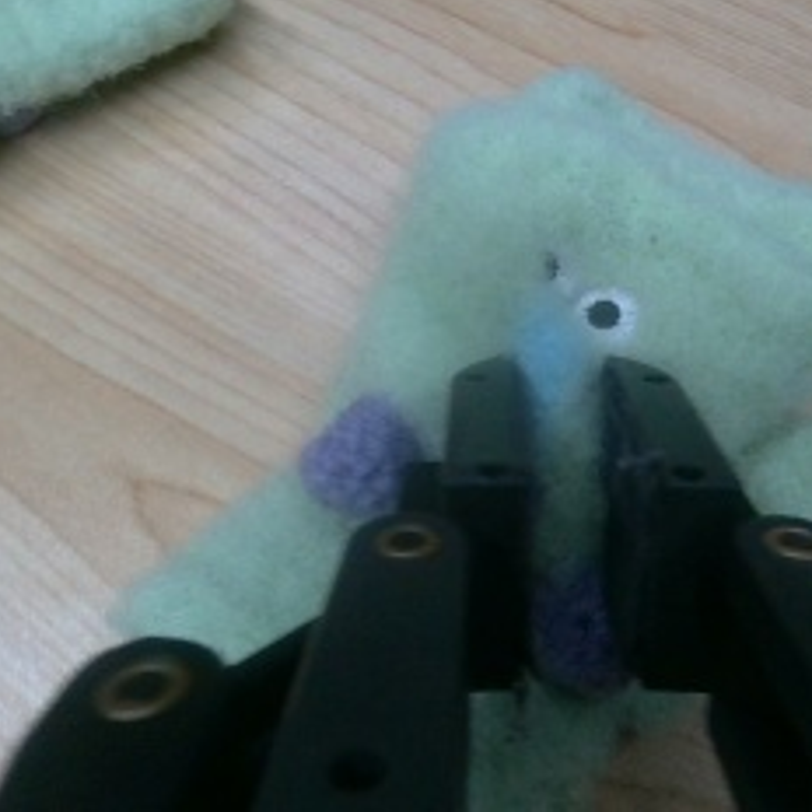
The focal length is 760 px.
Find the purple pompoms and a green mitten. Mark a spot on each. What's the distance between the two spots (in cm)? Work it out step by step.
Purple pompoms: at (362, 456), depth: about 8.7 cm
Green mitten: at (617, 267), depth: about 9.2 cm
Offset across the image: about 3.8 cm
Depth offset = 9.2 - 8.7 = 0.5 cm
Distance = sqrt(offset across the image^2 + depth offset^2) = sqrt(3.8^2 + 0.5^2) = 3.8 cm
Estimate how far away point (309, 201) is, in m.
0.139
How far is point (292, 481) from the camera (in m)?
0.103
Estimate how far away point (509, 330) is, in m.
0.095
